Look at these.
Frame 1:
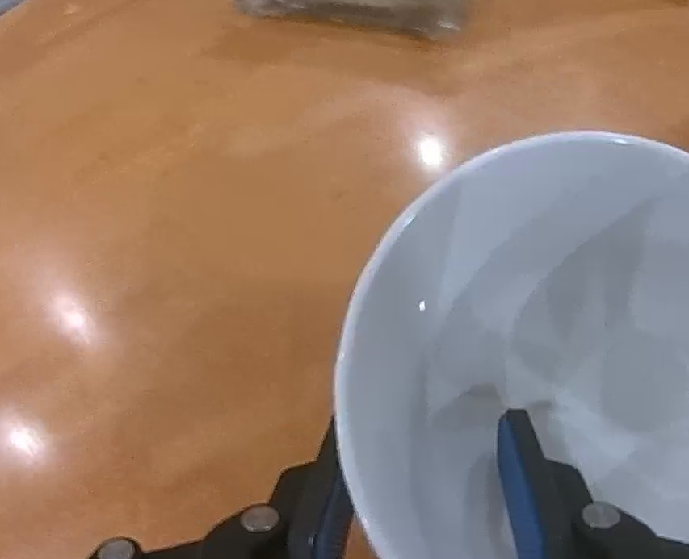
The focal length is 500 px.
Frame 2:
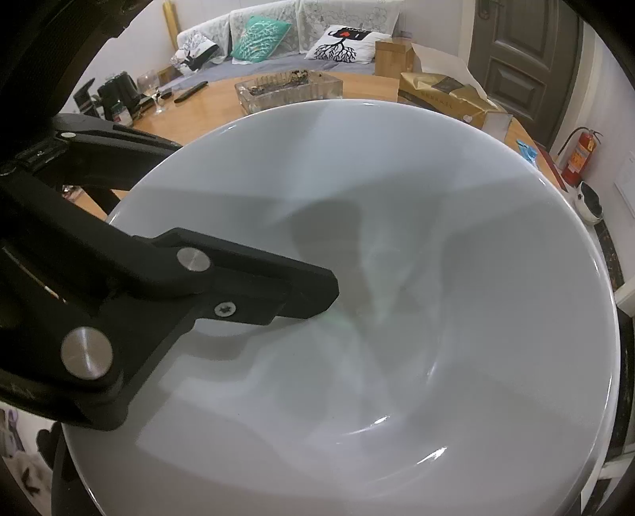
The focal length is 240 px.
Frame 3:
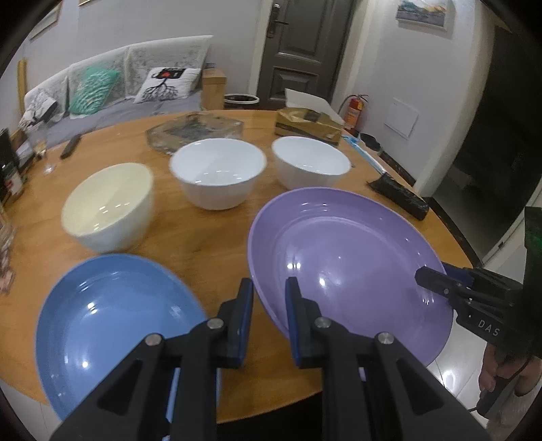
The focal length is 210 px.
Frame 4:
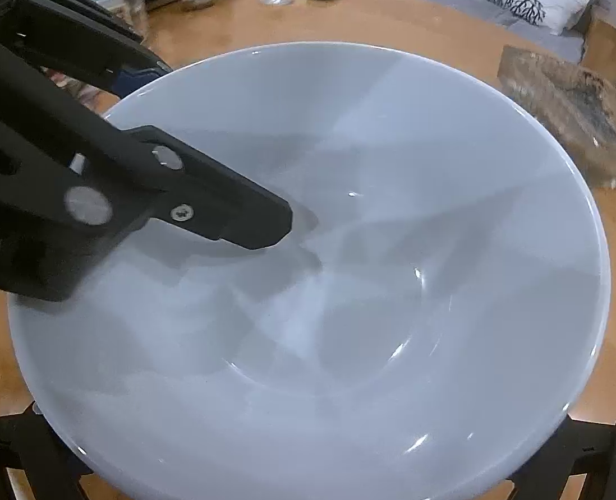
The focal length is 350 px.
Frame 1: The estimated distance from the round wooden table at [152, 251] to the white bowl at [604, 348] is 18.8 centimetres.
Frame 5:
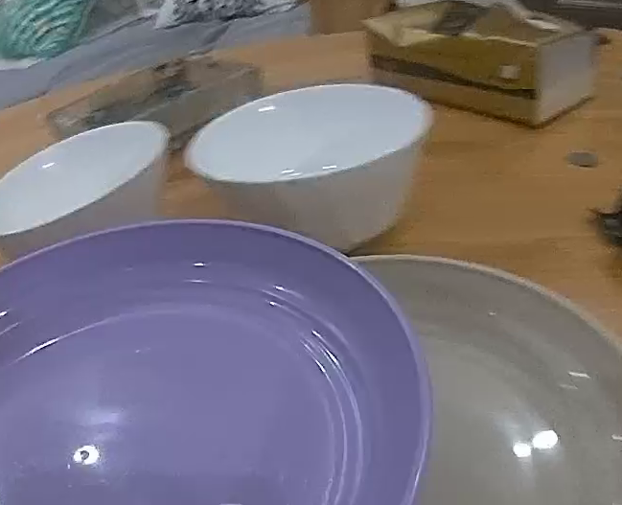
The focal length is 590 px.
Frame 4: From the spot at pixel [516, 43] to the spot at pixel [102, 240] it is 53.6 centimetres.
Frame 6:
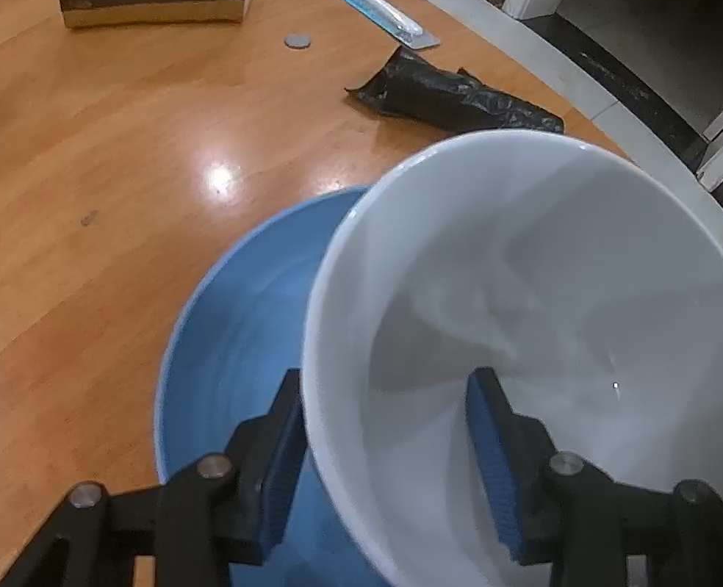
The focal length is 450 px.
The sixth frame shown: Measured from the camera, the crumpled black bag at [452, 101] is 24.6 centimetres away.
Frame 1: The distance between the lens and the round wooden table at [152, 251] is 21.5 centimetres.
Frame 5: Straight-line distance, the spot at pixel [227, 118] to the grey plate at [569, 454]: 24.6 centimetres.
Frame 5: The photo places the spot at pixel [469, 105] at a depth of 42.4 centimetres.
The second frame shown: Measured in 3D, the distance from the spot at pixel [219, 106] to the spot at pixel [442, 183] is 50.1 centimetres.
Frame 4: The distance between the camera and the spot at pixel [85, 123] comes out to 4.9 centimetres.
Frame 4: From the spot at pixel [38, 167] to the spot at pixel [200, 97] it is 6.6 centimetres.
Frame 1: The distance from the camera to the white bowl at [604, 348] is 12.7 centimetres.
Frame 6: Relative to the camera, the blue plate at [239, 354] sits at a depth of 17.1 centimetres.
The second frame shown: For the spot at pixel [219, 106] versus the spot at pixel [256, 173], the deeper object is the spot at pixel [219, 106].
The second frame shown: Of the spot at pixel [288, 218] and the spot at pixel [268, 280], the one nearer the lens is the spot at pixel [268, 280].
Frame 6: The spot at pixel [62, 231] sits 19.6 centimetres from the camera.
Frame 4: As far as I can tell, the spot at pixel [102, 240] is 4.6 centimetres from the camera.
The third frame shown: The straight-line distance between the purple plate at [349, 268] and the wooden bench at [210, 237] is 15.5 centimetres.
